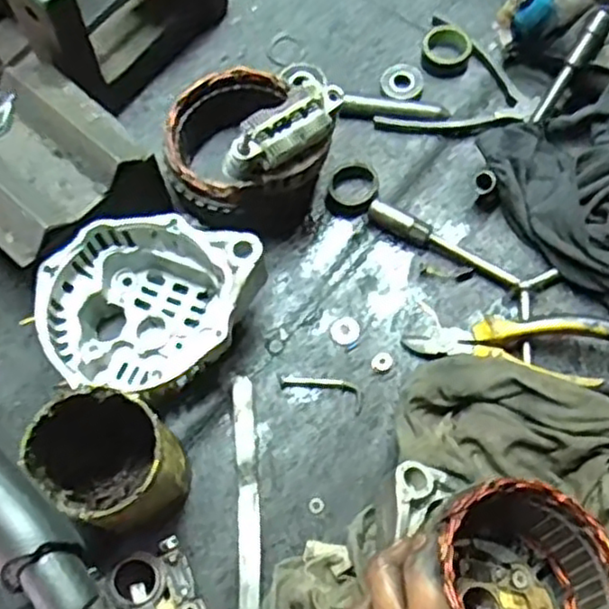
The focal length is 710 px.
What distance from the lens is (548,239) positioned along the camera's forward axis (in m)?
0.53

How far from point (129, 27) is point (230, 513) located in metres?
0.40

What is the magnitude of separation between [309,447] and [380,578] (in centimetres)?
15.5

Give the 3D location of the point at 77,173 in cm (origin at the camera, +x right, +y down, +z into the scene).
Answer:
(-15.6, -8.9, 50.6)

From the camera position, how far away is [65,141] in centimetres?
50.8

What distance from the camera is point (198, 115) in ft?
1.91

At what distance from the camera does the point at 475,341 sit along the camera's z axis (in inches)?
20.03

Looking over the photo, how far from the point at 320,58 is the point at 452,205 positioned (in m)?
0.18

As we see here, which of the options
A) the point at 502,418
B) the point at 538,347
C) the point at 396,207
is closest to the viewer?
the point at 502,418

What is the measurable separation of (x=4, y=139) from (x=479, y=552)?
426 mm

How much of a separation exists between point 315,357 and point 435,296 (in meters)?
0.10

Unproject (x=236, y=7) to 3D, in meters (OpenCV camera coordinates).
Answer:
(-0.060, -0.264, 0.665)

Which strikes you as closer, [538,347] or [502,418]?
[502,418]

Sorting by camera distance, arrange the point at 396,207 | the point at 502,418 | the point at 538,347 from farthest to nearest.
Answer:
the point at 396,207 → the point at 538,347 → the point at 502,418

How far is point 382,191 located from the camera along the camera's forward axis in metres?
0.58

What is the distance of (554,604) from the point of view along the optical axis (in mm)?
421

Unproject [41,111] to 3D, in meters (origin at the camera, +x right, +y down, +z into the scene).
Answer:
(-0.181, -0.132, 0.512)

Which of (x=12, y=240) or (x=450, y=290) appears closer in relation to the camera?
(x=12, y=240)

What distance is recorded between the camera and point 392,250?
56.4 centimetres

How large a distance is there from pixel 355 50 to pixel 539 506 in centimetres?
42.8

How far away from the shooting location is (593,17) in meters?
0.57

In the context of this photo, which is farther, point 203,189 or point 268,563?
point 203,189

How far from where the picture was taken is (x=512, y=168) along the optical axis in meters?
0.55
